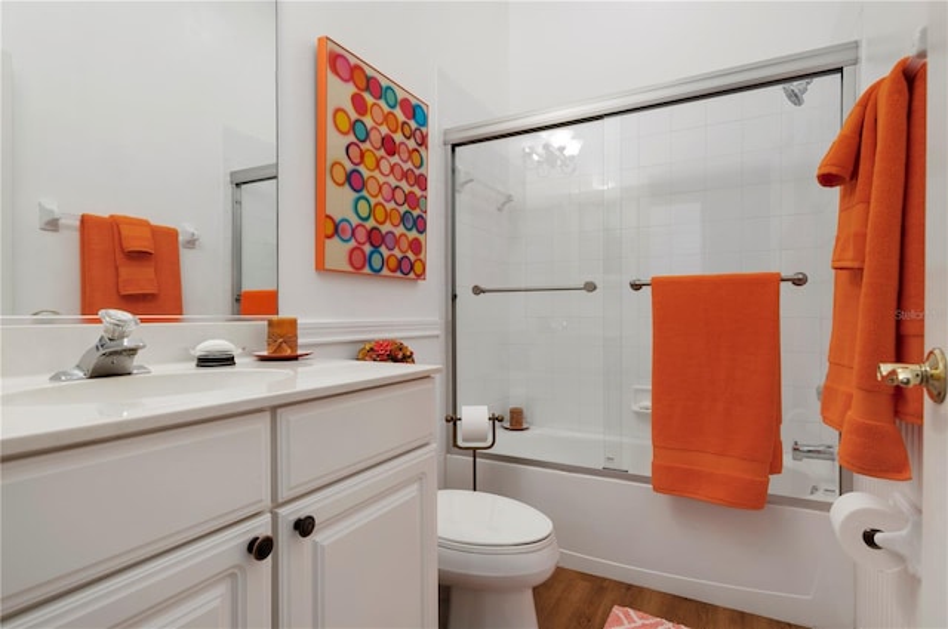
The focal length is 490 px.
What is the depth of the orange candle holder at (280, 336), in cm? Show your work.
Endpoints: (282, 316), (282, 356)
Physical size ≈ 10.0 cm
Apparent size = 356 − 316 = 40 px
Depth = focal length × physical size / apparent size = 490 × 10.0 / 40 = 122.5 cm
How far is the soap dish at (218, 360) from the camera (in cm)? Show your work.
Endpoints: (195, 361), (235, 359)
Physical size ≈ 8.7 cm
Apparent size = √((235 − 195)² + (361 − 359)²) = 40 px
Depth = focal length × physical size / apparent size = 490 × 8.7 / 40 = 106.6 cm
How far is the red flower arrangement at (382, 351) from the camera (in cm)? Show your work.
Endpoints: (358, 350), (414, 353)
Physical size ≈ 18.1 cm
Apparent size = √((414 − 358)² + (353 − 350)²) = 56 px
Depth = focal length × physical size / apparent size = 490 × 18.1 / 56 = 158.4 cm
